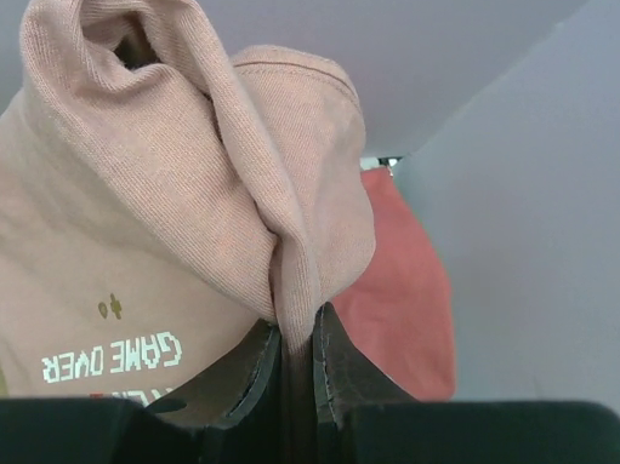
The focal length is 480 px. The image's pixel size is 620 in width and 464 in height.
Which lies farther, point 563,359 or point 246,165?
point 563,359

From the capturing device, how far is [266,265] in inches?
4.82

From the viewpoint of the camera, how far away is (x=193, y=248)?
0.378 feet

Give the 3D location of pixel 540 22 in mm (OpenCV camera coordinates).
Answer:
(162, -148, 338)

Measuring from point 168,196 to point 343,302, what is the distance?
0.811ft

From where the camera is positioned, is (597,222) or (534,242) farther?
(534,242)

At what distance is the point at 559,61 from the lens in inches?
13.40

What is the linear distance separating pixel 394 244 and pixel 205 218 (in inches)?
10.70

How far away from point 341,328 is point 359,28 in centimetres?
24.0

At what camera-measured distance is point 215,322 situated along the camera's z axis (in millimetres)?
149

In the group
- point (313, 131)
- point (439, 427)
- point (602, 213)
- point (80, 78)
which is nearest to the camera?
point (439, 427)

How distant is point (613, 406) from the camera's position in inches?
12.94

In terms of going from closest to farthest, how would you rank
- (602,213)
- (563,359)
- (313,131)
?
(313,131) < (602,213) < (563,359)

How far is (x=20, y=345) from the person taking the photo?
189 millimetres

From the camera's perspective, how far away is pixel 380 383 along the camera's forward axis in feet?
0.273

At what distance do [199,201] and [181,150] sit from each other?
1.3cm

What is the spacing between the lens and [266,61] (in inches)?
5.21

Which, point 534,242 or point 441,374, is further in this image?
point 534,242

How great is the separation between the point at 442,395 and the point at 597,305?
12.7 centimetres

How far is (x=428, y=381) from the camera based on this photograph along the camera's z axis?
0.348m

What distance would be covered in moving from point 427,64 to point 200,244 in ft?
0.977

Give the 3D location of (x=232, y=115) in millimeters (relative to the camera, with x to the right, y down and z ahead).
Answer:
(-19, -28, 118)

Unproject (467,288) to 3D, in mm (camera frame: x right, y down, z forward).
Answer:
(148, 54, 446)
